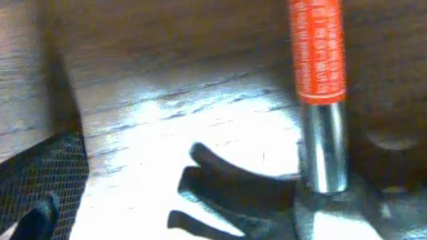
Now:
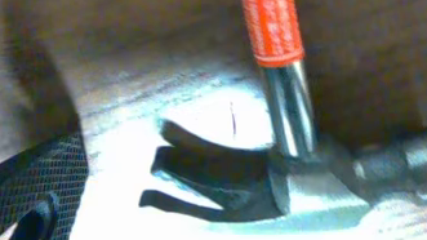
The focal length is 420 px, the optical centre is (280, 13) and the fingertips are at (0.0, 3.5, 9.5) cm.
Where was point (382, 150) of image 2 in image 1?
[409, 194]
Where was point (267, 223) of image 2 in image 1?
out of view
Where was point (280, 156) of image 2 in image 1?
[309, 192]
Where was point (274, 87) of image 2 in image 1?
[312, 123]
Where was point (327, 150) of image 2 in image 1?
[356, 190]
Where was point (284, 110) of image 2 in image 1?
[320, 147]
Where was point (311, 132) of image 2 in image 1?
[344, 171]
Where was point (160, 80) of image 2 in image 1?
[197, 102]
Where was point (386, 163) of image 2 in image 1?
[412, 208]
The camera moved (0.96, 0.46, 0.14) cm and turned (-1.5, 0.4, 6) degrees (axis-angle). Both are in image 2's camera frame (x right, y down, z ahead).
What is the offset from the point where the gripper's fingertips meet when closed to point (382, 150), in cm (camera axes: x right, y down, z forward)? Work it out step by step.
Match in image 1: (409, 194)
Lens distortion: small
Corrected for the turn = (409, 194) rotated by (1.5, -0.4, -6) degrees = (422, 167)
Disparity in x = 422 - 382 = 40 px
Pixels from centre = 422 - 280 = 142 px
Depth = (focal length * move right - pixels from centre * move ahead) / disparity = (420 * 0.96 - 142 * 0.14) / 40 = (403.2 - 19.88) / 40 = 383.32 / 40 = 9.6 cm
Right of the camera = (x - centre x) * depth / focal length = (382 - 280) * 9.6 / 420 = 2.3 cm
Down from the camera = (y - centre y) * depth / focal length = (150 - 13) * 9.6 / 420 = 3.1 cm
Offset = (right, down, depth) - fingertips = (2.3, 3.1, 9.6) - (0.0, 3.5, 9.5) = (2.3, -0.4, 0.1) cm
Between the fingers? maybe
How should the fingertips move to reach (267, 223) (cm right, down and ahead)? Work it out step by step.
Match in image 1: out of view, so can't triangulate
Depth by eye ≈ 9.4 cm
Right of the camera = (x - centre x) * depth / focal length = (267 - 280) * 9.4 / 420 = -0.3 cm
Down from the camera = (y - centre y) * depth / focal length = (223 - 13) * 9.4 / 420 = 4.7 cm
Offset = (right, down, depth) - fingertips = (-0.3, 4.7, 9.4) - (0.0, 3.5, 9.5) = (-0.3, 1.2, -0.1) cm
Between the fingers? maybe
